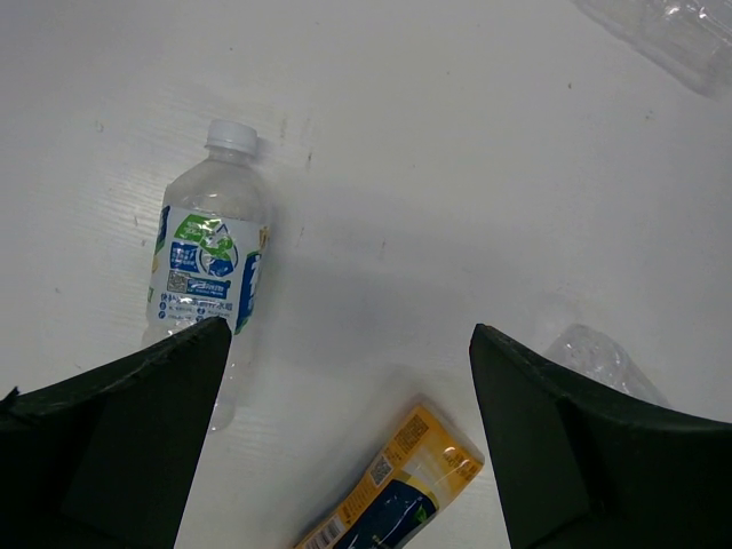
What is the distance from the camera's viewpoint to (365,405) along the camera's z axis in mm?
360

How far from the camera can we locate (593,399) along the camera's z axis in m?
0.083

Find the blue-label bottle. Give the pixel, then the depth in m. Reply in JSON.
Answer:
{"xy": [207, 257], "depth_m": 0.263}

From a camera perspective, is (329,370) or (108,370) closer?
(108,370)

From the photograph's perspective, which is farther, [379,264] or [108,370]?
[379,264]

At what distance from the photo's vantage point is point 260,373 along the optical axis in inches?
13.39

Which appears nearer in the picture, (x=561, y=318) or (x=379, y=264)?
(x=379, y=264)

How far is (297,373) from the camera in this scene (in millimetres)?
346

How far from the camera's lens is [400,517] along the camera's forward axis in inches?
12.39

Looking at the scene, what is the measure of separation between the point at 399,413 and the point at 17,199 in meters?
0.314

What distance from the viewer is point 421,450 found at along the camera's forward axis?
32.1cm

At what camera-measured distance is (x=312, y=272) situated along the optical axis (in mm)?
340

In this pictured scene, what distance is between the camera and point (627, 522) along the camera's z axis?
0.217 feet

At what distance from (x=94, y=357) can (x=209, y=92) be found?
0.204 m

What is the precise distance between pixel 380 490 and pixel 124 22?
36.7cm

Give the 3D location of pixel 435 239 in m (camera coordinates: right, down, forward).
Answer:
(0.055, -0.031, 0.357)

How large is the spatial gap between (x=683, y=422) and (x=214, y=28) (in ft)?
1.132

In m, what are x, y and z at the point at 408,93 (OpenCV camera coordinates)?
(0.033, -0.141, 0.340)
